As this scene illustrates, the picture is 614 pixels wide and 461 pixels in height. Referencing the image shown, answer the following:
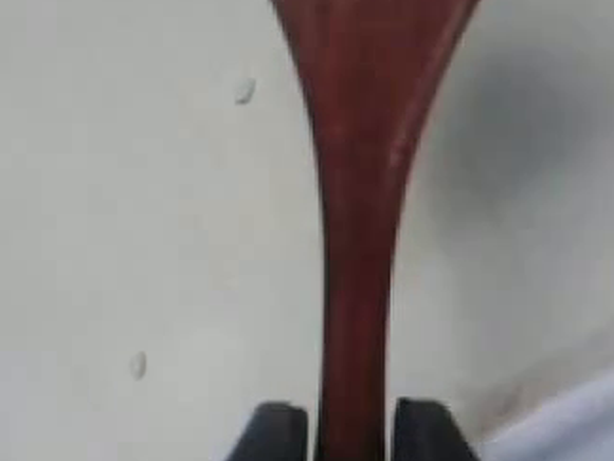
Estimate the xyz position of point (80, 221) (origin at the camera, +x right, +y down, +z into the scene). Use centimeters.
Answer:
(-4.0, -0.2, 16.7)

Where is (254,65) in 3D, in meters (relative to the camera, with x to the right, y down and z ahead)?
(-0.009, -0.029, 0.163)

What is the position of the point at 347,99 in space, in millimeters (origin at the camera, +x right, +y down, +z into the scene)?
(4, -13, 94)

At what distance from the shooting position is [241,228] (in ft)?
0.558

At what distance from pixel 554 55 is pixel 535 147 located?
1.7cm

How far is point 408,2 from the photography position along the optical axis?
3.61 inches

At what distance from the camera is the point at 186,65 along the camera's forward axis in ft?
0.532

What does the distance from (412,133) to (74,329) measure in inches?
3.81

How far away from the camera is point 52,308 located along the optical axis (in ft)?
0.559

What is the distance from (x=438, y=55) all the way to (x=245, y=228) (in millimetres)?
83

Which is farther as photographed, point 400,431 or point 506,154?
point 506,154

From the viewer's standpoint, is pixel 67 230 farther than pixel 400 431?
Yes

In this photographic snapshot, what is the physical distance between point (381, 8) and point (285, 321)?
9.3cm

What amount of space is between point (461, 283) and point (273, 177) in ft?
0.138

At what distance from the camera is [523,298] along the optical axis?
18.0cm

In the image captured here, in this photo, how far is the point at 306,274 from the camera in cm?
17.4

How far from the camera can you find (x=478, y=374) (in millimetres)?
183

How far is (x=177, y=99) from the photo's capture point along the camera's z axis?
16.3cm

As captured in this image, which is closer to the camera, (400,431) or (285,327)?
(400,431)

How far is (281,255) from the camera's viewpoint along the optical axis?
17.2 centimetres

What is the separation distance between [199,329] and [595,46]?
0.296 feet
